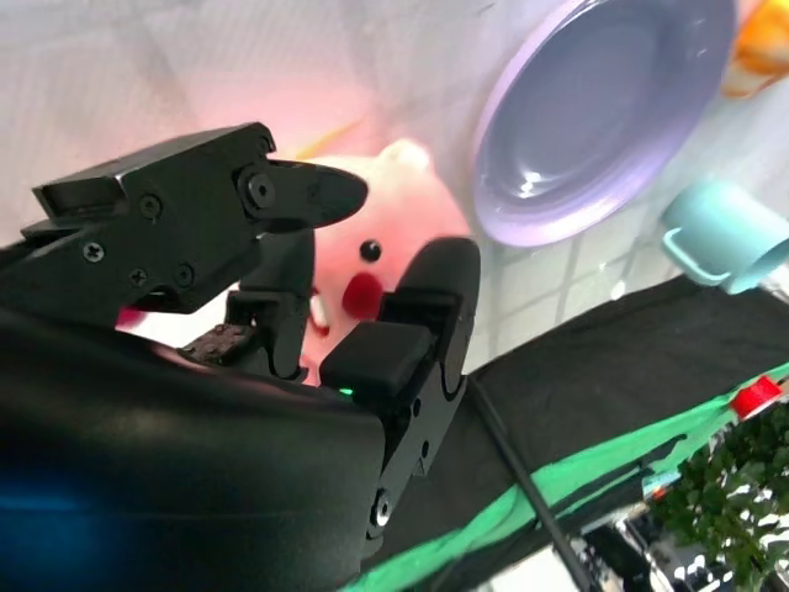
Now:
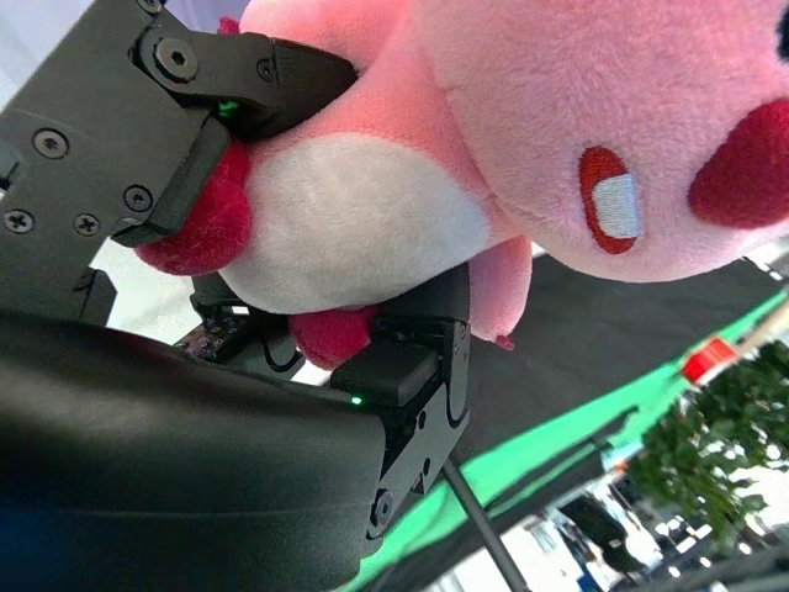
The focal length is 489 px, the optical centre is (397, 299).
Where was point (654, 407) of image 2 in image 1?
[698, 437]
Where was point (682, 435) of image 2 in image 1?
[709, 475]
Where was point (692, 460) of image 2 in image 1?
[719, 500]
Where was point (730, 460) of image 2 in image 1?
[759, 503]
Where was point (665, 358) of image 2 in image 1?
[718, 390]
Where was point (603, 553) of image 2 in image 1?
[624, 585]
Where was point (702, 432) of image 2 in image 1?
[730, 473]
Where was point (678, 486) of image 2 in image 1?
[703, 526]
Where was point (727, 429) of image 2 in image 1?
[758, 473]
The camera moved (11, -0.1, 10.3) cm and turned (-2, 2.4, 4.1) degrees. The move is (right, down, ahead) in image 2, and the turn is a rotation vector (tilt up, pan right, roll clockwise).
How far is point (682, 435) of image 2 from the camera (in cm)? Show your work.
Match in image 1: (709, 475)
Lens distortion: small
Corrected for the turn = (709, 475) rotated by (2, -2.4, -4.1) degrees = (688, 431)
Parallax in x = 688 - 682 = 6 px, too small to triangulate
Depth ≈ 292.0 cm
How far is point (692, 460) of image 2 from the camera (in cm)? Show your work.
Match in image 1: (719, 500)
Lens distortion: small
Corrected for the turn = (719, 500) rotated by (2, -2.4, -4.1) degrees = (699, 454)
Parallax in x = 699 - 692 = 7 px, too small to triangulate
Depth ≈ 292.6 cm
